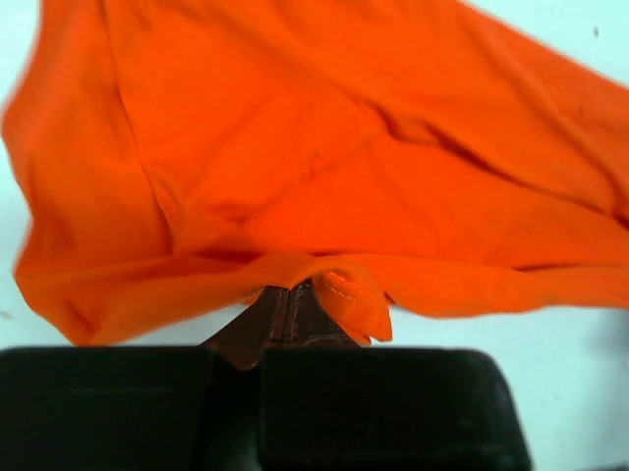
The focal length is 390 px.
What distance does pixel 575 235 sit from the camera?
14.96 inches

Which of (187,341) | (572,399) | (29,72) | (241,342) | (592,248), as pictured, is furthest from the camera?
(572,399)

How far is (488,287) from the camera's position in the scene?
1.136 ft

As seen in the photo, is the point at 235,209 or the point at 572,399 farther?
the point at 572,399

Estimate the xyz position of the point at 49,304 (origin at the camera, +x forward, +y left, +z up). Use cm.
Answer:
(24.6, 16.6, -4.2)

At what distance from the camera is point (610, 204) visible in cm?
38.2

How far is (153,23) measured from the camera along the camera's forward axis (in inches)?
9.48

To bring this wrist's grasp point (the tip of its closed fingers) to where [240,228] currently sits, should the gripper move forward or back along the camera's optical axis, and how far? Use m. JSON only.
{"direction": "forward", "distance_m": 0.138}

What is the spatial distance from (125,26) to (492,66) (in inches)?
10.97

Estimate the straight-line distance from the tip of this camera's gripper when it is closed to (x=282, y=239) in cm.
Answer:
15.2

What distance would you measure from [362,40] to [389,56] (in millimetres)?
25

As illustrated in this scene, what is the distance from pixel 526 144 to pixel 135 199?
1.079ft

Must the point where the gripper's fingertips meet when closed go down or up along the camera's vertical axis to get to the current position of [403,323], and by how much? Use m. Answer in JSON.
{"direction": "down", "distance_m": 0.059}

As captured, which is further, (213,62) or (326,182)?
(326,182)

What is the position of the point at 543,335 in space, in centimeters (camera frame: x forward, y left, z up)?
(40.1, -24.9, -10.1)

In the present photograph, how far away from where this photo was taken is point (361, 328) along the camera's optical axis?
1.003 ft

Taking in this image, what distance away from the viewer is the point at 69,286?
0.25 metres

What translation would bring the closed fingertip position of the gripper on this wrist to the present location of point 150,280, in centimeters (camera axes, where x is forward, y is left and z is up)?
(11.0, 10.0, -1.1)

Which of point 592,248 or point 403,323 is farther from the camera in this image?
point 592,248

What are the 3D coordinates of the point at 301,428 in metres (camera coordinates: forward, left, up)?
(0.031, 0.000, -0.015)

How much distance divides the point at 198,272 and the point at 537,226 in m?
0.31

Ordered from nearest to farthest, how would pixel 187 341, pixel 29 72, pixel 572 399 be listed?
pixel 29 72 < pixel 187 341 < pixel 572 399

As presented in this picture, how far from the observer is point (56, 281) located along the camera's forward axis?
24.3cm

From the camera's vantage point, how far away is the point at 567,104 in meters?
0.35

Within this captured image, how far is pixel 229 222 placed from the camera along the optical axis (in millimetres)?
282

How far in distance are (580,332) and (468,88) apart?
298 millimetres
